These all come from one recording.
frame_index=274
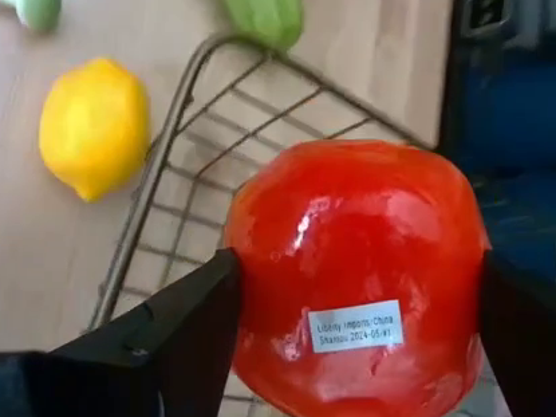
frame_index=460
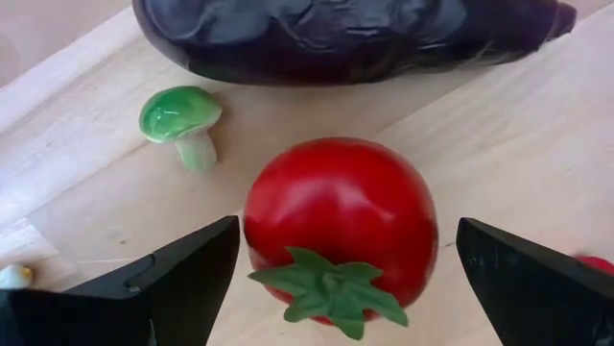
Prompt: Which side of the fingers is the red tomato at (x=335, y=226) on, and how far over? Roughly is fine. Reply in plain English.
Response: It comes to 2mm left.

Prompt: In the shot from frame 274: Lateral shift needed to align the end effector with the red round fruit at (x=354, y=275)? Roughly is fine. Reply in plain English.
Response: 1mm right, approximately.

